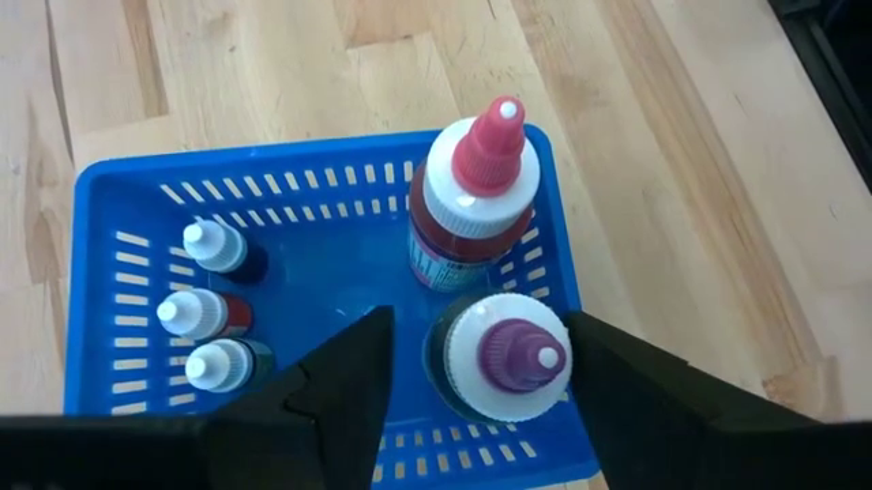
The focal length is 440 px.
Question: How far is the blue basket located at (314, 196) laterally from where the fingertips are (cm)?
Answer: 5.8 cm to the left

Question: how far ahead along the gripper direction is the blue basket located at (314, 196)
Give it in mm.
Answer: About 68 mm

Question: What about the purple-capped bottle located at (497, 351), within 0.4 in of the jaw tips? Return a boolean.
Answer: False

